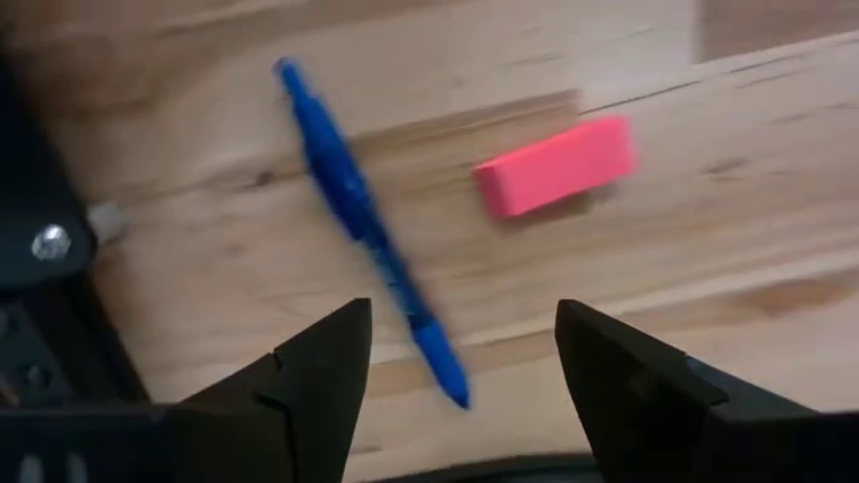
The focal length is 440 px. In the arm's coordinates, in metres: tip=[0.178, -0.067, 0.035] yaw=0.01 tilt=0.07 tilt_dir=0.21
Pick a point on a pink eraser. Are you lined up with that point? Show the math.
Pink eraser: pixel (553, 164)
Where the gripper would land: (447, 239)
Gap right in the image ≈ 0.037 m
Gap up in the image ≈ 0.030 m
Image right, in the arm's axes = (cos(yaw), sin(yaw)) = (cos(0.01), sin(0.01)) = (1.000, 0.010)
Image up, in the arm's axes = (-sin(yaw), cos(yaw)) = (-0.010, 1.000)
Move = gap right × image right + gap up × image up = 0.037 × (1.000, 0.010) + 0.030 × (-0.010, 1.000) = (0.037, 0.030) m
Target = tip + move = (0.178, -0.067) + (0.037, 0.030) = (0.215, -0.037) m
Distance to move = √(0.037² + 0.030²) = 0.048 m
Lined up (within 0.02 m)? 0.048 ≥ 0.02, so no
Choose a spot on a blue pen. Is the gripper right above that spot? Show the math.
Blue pen: pixel (359, 220)
Where the gripper would land: (447, 239)
Gap right in the image ≈ -0.033 m
Gap up in the image ≈ 0.009 m
Image right, in the arm's axes = (cos(yaw), sin(yaw)) = (cos(0.01), sin(0.01)) = (1.000, 0.010)
Image up, in the arm's axes = (-sin(yaw), cos(yaw)) = (-0.010, 1.000)
Move = gap right × image right + gap up × image up = -0.033 × (1.000, 0.010) + 0.009 × (-0.010, 1.000) = (-0.033, 0.009) m
Target = tip + move = (0.178, -0.067) + (-0.033, 0.009) = (0.145, -0.058) m
Distance to move = √((-0.033)² + 0.009²) = 0.034 m
Lined up (within 0.02 m)? 0.034 ≥ 0.02, so no
